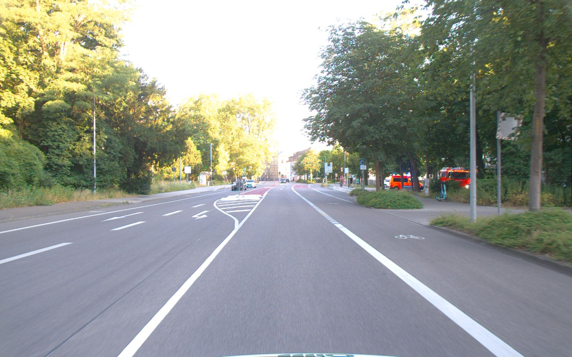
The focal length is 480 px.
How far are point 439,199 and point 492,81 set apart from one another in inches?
754

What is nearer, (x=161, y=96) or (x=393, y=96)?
(x=393, y=96)

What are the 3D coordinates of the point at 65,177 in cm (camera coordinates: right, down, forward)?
(-1591, 14, 3406)

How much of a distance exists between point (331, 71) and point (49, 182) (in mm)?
19465

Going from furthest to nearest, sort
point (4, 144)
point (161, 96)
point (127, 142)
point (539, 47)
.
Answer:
point (161, 96), point (127, 142), point (4, 144), point (539, 47)

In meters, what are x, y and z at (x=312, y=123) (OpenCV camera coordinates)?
(1.36, -3.16, 30.61)

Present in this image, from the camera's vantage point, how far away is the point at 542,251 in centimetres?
975

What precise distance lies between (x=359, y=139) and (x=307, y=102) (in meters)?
4.53

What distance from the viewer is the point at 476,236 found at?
12508 millimetres

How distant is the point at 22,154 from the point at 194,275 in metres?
27.7

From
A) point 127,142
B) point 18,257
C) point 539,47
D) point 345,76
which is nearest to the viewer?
point 18,257

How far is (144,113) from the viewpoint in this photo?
44843 mm

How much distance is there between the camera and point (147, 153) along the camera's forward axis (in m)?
45.0

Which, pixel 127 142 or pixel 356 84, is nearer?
pixel 356 84

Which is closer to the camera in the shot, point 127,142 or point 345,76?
point 345,76

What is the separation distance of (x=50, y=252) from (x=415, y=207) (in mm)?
18474

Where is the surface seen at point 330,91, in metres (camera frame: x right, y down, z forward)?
(2.65, -5.36, 32.03)

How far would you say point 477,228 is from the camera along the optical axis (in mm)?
13310

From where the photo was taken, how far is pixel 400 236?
1319cm

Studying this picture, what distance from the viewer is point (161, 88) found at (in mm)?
45949

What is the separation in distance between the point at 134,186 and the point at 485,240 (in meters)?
38.2

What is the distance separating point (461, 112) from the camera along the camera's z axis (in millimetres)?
34702

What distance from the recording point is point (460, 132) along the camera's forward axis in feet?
103
